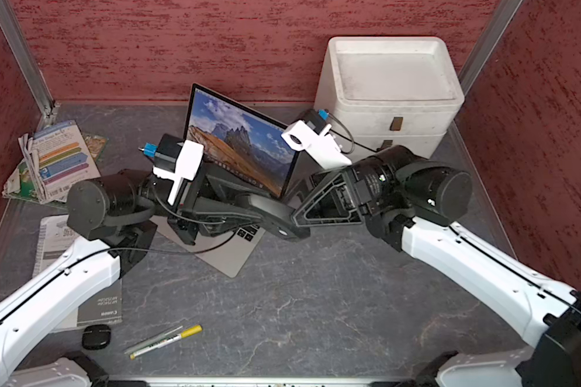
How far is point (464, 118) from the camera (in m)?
1.223
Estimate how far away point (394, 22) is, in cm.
106.3
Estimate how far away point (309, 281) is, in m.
0.902
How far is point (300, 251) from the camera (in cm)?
94.3
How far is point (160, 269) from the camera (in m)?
0.917
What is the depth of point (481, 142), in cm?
113.1
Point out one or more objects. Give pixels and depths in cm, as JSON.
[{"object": "green white pen", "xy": [165, 334], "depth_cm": 81.9}]
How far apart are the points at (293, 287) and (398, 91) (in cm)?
48.3
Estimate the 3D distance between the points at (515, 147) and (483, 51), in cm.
26.5
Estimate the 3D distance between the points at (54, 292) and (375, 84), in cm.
76.1
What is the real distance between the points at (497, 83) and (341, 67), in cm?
44.1
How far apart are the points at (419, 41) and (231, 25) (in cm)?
44.9
